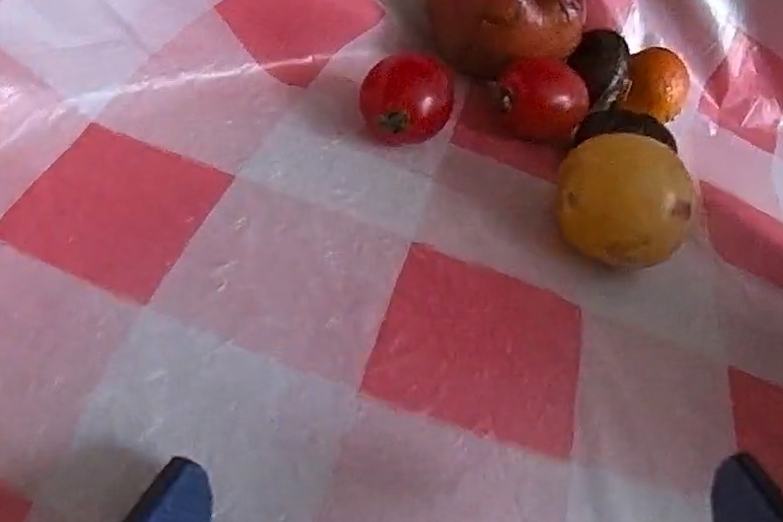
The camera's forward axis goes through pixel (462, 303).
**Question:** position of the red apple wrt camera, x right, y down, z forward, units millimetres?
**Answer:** (17, -110, 213)

